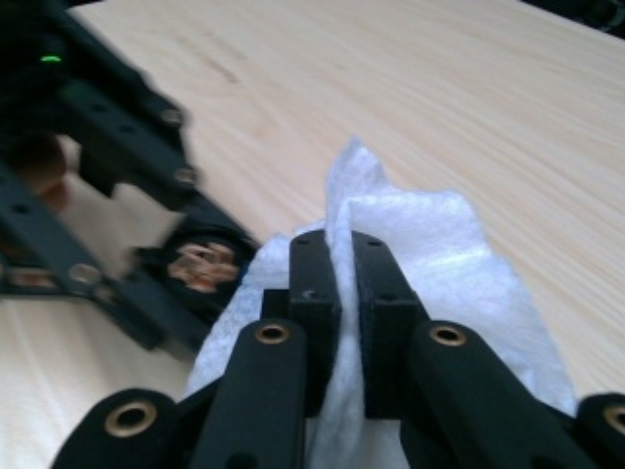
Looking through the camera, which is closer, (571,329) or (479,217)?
(571,329)

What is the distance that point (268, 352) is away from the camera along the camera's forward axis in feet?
0.208

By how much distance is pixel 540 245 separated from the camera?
0.729ft

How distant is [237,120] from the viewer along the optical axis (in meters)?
0.279

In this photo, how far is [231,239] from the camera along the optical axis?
5.26 inches

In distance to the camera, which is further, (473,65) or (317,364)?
(473,65)

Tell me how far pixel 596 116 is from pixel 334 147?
0.196 meters

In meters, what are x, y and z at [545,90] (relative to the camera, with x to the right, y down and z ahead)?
(0.178, -0.110, 0.331)

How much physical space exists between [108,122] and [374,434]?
0.115 metres

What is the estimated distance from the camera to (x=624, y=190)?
25.6cm

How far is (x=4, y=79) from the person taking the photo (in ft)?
0.373

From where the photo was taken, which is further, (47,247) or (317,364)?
(47,247)

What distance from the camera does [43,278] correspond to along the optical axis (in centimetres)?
10.9

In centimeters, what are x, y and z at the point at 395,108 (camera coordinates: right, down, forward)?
(5.8, -8.8, 30.0)

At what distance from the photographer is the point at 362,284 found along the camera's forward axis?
8.4 cm

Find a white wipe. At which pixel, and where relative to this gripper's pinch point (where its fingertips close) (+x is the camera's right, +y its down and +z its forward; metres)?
[454,255], offset (0.045, 0.000, 0.034)

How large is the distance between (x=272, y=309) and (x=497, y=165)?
22.4cm

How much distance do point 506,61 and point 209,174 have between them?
0.273 meters
